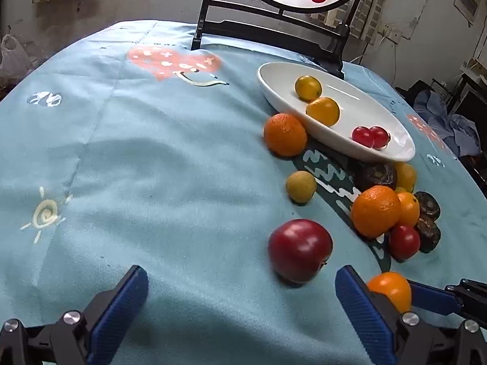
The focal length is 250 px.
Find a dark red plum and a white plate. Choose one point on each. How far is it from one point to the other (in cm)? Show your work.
Dark red plum: pixel (299, 249), depth ≈ 13.3 cm
White plate: pixel (397, 145), depth ≈ 31.7 cm
Offset in the image plane ≈ 23.5 cm
Depth offset = 31.7 - 13.3 = 18.4 cm
Distance = √(offset in the image plane² + depth offset²) = √(23.5² + 18.4²) = 29.8 cm
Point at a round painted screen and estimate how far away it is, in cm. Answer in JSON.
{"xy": [269, 33], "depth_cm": 47.8}
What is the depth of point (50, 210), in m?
0.136
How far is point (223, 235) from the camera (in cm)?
16.2
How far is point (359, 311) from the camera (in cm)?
8.5
